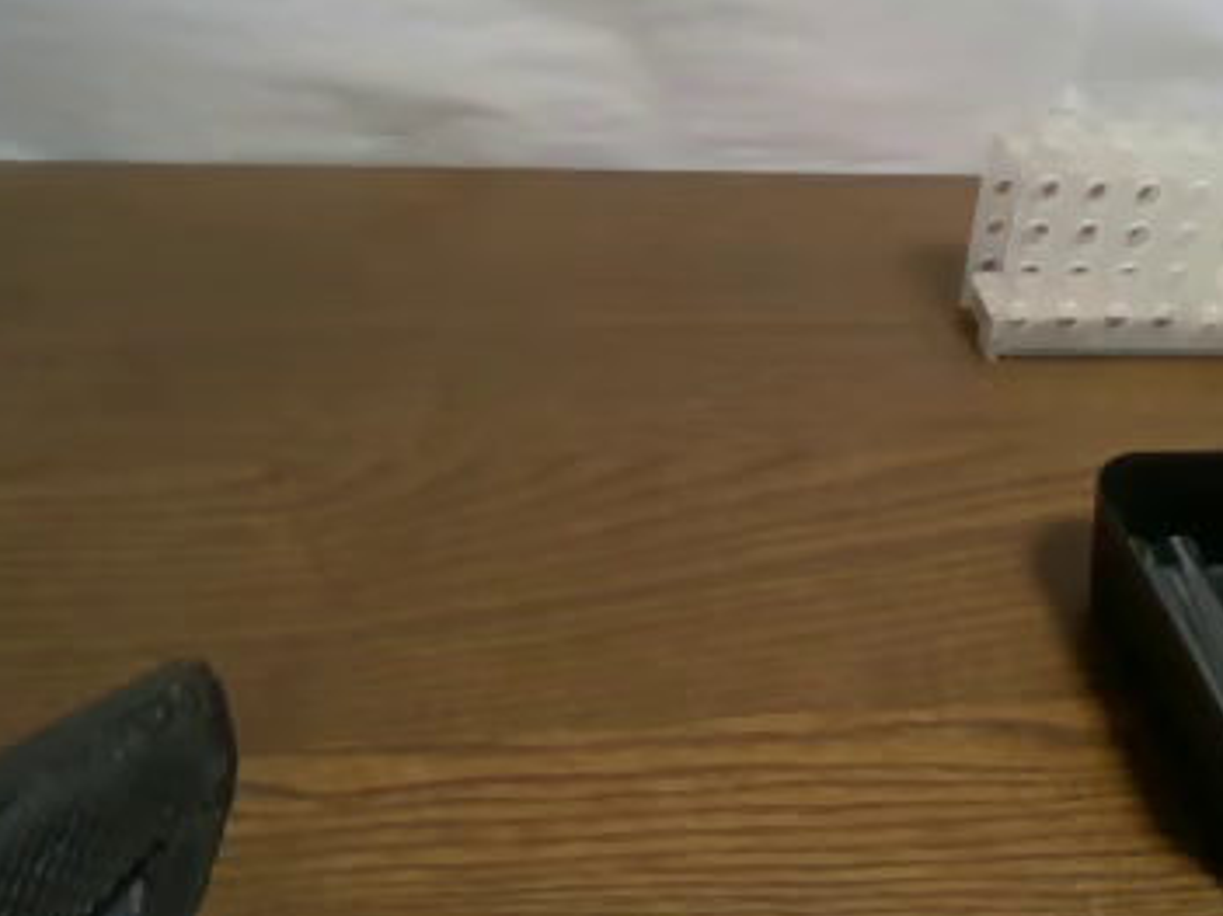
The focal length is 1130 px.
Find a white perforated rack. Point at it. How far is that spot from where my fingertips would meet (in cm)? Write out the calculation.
Where the fingertips would meet: at (778, 733), depth ≈ 9.7 cm
White perforated rack: at (1196, 238), depth ≈ 48.5 cm
Forward = object depth - fingertip depth = 48.5 - 9.7 = 38.8 cm
Right of the fingertips ≈ 18.0 cm
Down from the fingertips ≈ -7.0 cm
Distance = √(forward² + right² + down²) = √(38.8² + 18.0² + (-7.0)²) = 43.3 cm
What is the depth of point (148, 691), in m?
0.088
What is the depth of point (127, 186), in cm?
56.7
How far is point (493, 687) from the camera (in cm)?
31.4
